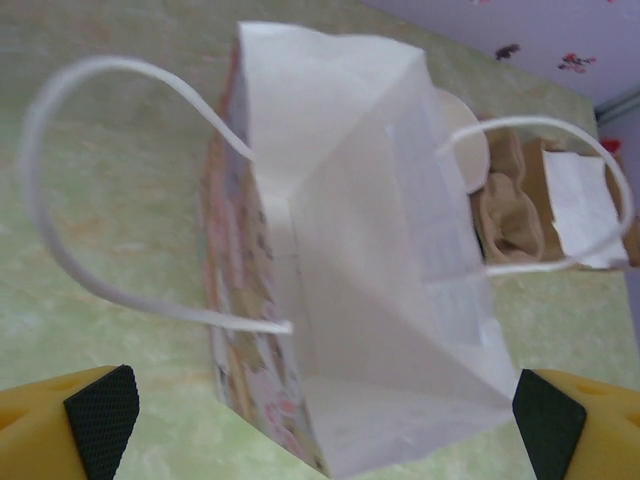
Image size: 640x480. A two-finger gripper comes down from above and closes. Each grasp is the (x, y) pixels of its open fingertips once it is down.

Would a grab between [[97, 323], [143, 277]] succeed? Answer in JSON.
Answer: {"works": true}

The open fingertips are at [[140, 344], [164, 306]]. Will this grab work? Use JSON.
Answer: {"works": false, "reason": "off_balance"}

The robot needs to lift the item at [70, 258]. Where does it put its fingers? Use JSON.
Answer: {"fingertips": [[71, 293], [101, 265]]}

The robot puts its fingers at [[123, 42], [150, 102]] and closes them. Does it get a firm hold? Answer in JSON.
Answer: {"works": true}

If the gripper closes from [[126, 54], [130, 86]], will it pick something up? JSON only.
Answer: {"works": true}

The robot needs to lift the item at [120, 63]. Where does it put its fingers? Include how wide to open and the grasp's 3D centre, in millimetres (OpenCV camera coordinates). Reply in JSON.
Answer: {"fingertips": [[121, 82], [125, 55]], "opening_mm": 34, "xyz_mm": [-216, -188, 428]}

